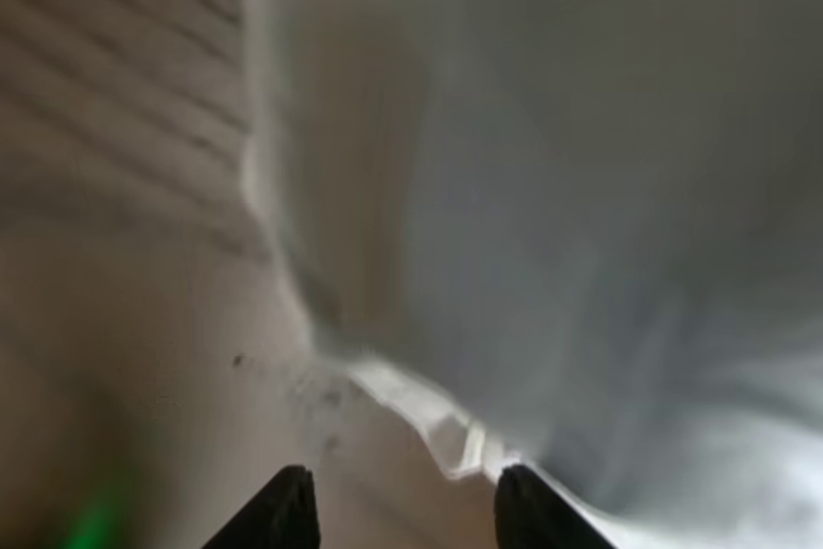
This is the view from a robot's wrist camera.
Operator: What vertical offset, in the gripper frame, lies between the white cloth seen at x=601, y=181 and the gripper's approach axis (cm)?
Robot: Just 4.8 cm up.
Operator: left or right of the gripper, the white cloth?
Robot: Hmm, right.
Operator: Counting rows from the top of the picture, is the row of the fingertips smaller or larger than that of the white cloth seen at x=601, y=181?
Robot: The row number is larger for the fingertips.
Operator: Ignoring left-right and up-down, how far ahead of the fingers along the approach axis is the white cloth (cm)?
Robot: 2.2 cm or so.
